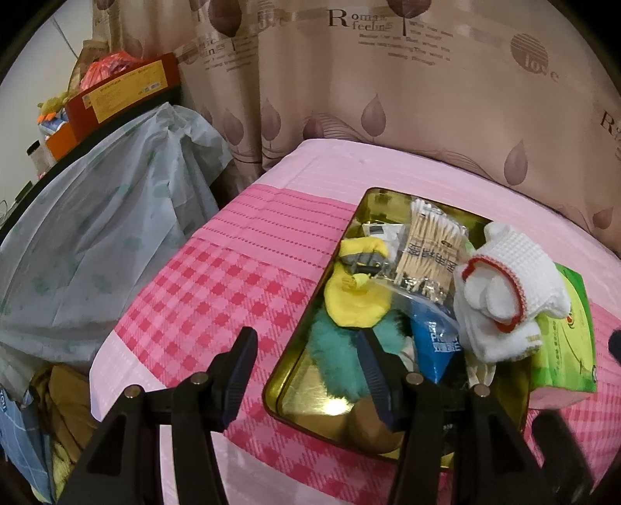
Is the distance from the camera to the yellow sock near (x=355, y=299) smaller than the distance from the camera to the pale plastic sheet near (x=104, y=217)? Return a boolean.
True

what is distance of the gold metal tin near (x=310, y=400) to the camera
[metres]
Its depth is about 0.154 m.

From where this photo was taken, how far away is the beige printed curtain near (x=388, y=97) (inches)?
Close to 13.0 in.

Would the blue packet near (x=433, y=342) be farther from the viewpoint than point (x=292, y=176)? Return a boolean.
False

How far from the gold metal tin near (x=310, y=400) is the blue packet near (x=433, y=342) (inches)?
Estimated: 3.8 in.

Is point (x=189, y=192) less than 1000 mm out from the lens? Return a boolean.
True

